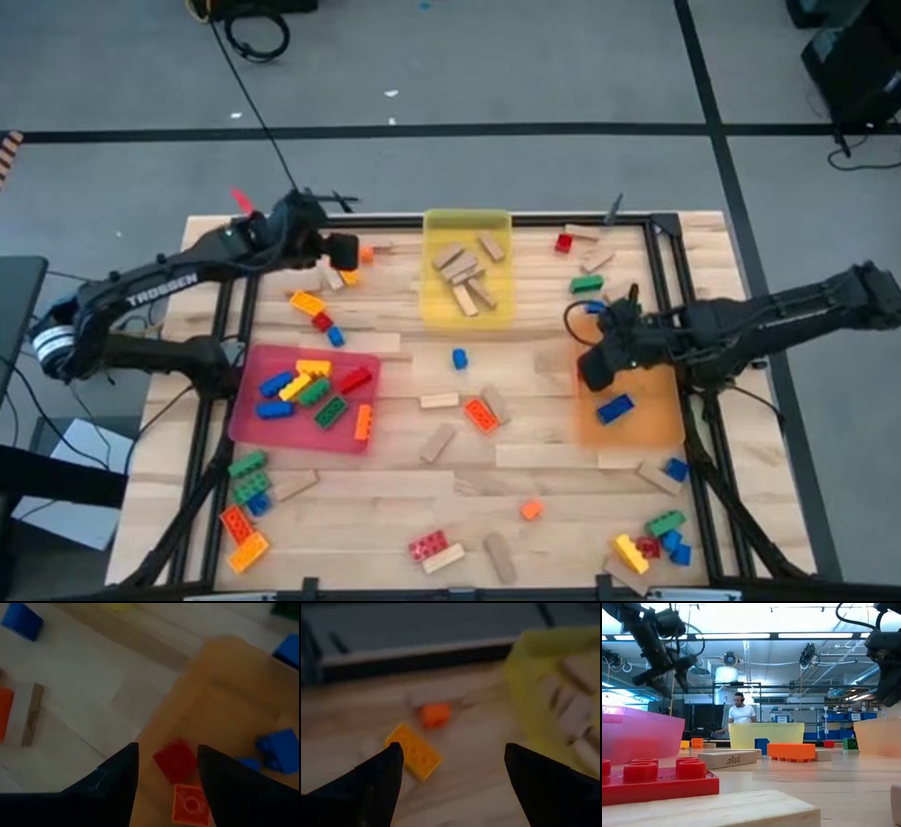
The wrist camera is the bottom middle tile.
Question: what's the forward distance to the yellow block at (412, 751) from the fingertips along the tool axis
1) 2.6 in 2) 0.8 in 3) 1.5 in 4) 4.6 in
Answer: 4

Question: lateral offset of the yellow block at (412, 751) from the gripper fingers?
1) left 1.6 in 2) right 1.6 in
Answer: 1

